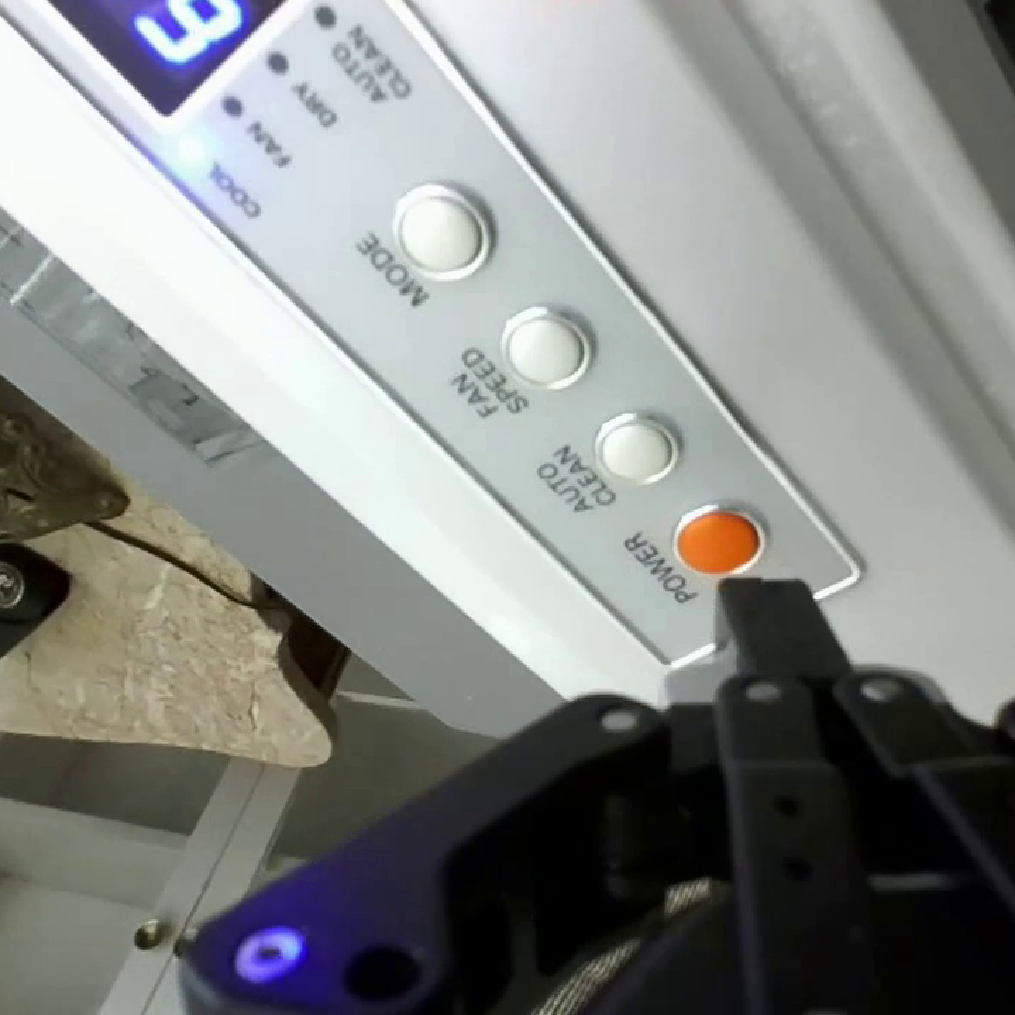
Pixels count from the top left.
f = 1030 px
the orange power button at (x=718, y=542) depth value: 19.8 cm.
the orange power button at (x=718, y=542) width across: 1.7 cm.
